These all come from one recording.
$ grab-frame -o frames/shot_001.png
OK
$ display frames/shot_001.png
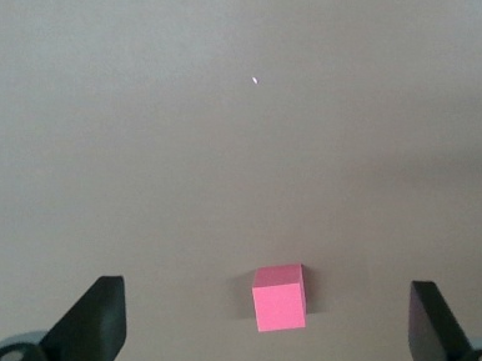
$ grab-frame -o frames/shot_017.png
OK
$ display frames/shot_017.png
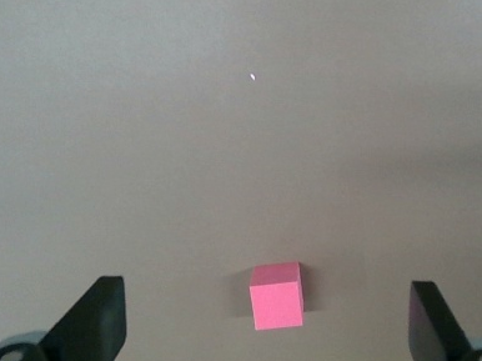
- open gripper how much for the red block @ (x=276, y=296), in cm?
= 6.6
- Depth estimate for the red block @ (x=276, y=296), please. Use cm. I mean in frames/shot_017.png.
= 60.6
